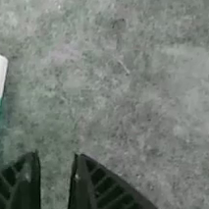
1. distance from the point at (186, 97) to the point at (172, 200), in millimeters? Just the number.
34
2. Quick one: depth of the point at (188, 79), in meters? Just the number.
0.148
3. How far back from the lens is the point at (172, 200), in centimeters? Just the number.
14.4
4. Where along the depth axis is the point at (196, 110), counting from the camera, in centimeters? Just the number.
14.8
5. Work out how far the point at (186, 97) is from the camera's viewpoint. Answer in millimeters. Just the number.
148
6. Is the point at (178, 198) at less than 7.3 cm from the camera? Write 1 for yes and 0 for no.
0
